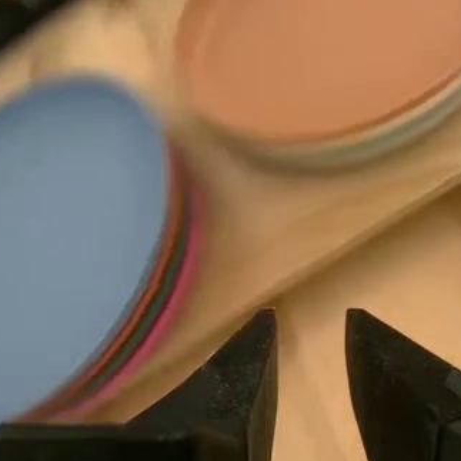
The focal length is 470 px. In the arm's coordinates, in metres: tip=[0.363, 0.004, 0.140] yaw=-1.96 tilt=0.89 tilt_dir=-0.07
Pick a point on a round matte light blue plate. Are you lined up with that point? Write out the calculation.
Round matte light blue plate: pixel (23, 243)
Spot straight below the gripper: (399, 407)
Gap right in the image ≈ -0.181 m
Gap up in the image ≈ 0.083 m
Image right, in the arm's axes = (cos(yaw), sin(yaw)) = (cos(-1.96), sin(-1.96)) = (-0.379, -0.925)
Image up, in the arm's axes = (-sin(yaw), cos(yaw)) = (0.925, -0.379)
Move = gap right * image right + gap up * image up = -0.181 * (-0.379, -0.925) + 0.083 * (0.925, -0.379) = (0.145, 0.136) m
New position = tip + move = (0.363, 0.004) + (0.145, 0.136) = (0.508, 0.140) m
Distance to move = sqrt(0.145^2 + 0.136^2) = 0.199 m
Lined up (within 0.02 m)? 0.199 >= 0.02, so no
